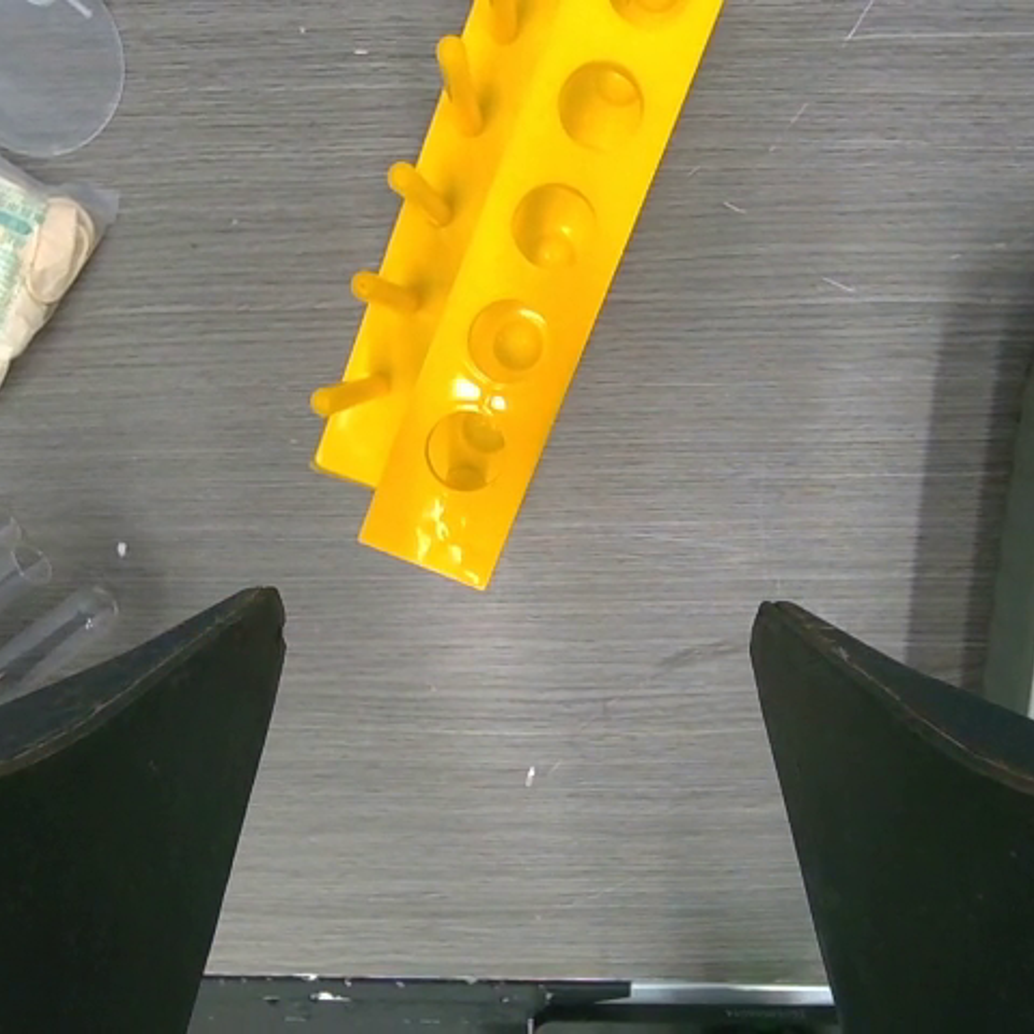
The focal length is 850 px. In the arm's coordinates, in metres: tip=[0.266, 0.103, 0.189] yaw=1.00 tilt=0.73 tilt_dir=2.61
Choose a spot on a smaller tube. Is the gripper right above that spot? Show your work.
Smaller tube: pixel (54, 640)
Where the gripper would land: (537, 496)
Error right in the picture ≈ -0.194 m
Error up in the picture ≈ -0.060 m
Picture right, in the arm's axes = (cos(yaw), sin(yaw)) = (cos(1.00), sin(1.00)) = (0.540, 0.841)
Picture up, in the arm's axes = (-sin(yaw), cos(yaw)) = (-0.841, 0.540)
Move = error right · picture right + error up · picture up = -0.194 · (0.540, 0.841) + (-0.060) · (-0.841, 0.540) = (-0.054, -0.196) m
Goal = tip + move = (0.266, 0.103) + (-0.054, -0.196) = (0.212, -0.093) m
Length of the move = √((-0.054)² + (-0.196)²) = 0.203 m
Lined up (within 0.02 m)? 0.203 ≥ 0.02, so no
